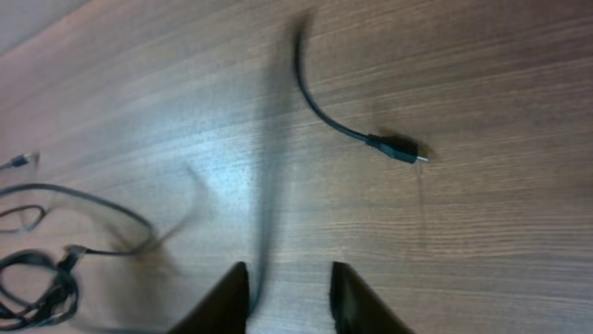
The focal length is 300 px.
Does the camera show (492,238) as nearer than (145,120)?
Yes

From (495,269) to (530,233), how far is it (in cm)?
3.8

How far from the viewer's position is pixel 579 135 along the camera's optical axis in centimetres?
21.4

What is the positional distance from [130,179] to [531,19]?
456 millimetres

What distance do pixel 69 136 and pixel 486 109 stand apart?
543 millimetres

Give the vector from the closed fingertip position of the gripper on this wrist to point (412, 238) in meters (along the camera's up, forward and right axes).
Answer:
(-0.028, 0.166, 0.104)

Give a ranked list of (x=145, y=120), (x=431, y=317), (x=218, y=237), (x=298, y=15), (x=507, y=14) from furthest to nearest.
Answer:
(x=145, y=120) → (x=218, y=237) → (x=298, y=15) → (x=431, y=317) → (x=507, y=14)

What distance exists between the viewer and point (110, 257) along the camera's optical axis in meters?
0.423

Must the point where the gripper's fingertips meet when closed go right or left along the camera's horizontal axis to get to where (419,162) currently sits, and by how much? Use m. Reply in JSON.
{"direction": "right", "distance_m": 0.108}

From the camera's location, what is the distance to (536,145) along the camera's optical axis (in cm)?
22.4

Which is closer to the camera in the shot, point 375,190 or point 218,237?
point 375,190

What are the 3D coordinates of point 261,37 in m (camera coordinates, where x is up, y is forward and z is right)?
(0.136, 0.317, -0.034)

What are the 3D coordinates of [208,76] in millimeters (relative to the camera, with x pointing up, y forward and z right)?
(104, 347, -99)

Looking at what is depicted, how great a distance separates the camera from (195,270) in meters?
0.360

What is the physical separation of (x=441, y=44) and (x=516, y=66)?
0.188 feet

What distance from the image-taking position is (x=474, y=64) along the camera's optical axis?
239mm

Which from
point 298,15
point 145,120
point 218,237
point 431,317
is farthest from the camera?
point 145,120

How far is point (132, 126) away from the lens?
0.400m

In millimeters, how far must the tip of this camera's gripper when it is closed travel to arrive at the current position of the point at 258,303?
260

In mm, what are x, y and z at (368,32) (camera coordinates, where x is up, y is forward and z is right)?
(122, 273, 68)

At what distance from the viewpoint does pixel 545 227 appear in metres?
0.222

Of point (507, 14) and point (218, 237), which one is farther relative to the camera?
point (218, 237)

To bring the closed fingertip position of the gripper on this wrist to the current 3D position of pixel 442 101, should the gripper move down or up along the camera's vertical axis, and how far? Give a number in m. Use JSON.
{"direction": "up", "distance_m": 0.089}

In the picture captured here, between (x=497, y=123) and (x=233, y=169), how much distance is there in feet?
0.821

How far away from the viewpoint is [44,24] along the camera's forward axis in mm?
474

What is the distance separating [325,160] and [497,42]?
0.168 meters

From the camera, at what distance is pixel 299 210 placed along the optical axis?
0.303 metres
